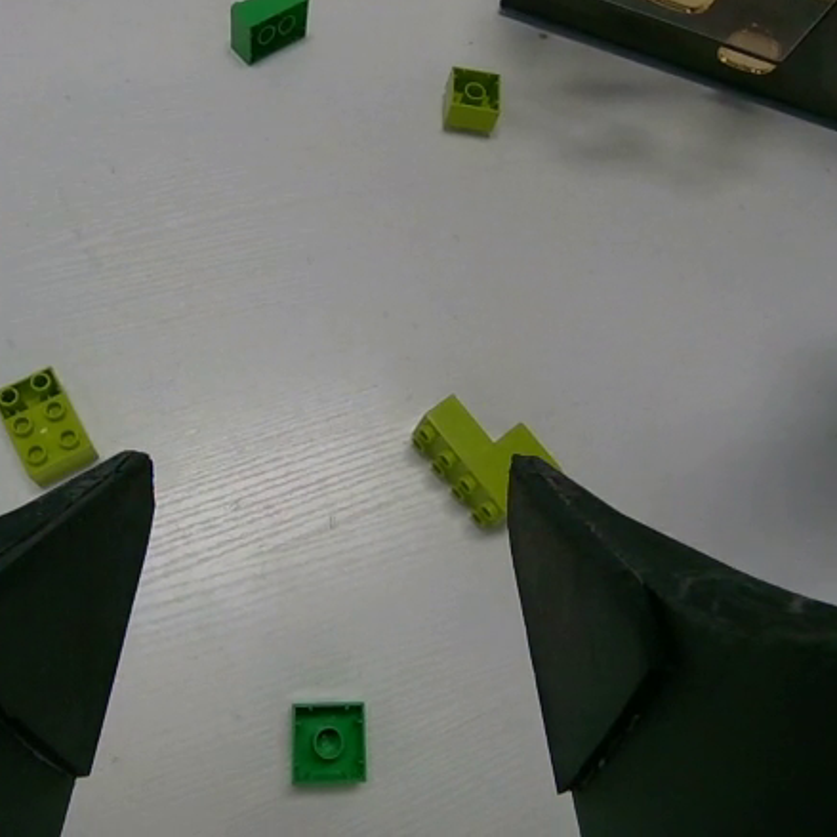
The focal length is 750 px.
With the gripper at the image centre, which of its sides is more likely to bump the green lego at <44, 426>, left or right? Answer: left
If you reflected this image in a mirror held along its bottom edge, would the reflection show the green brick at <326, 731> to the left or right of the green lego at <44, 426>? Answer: right
